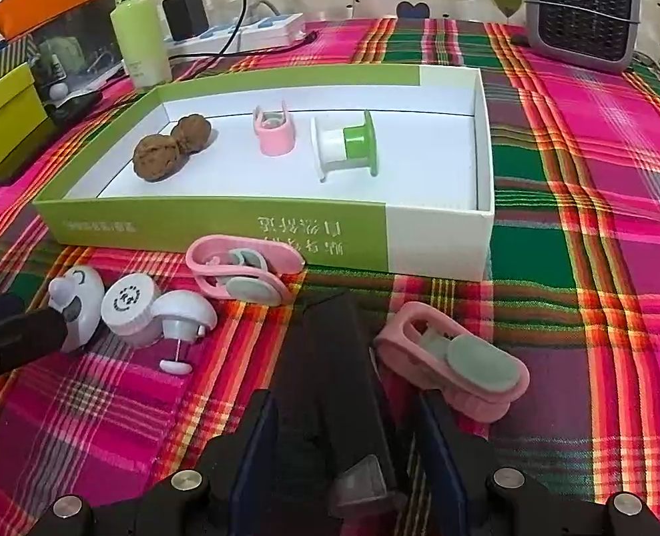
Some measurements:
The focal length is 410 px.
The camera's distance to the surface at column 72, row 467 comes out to 12.0 centimetres.
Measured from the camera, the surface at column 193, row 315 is 14.0 centimetres away.
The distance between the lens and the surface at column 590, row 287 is 14.4 centimetres.
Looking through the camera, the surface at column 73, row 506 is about 6.0 centimetres away.
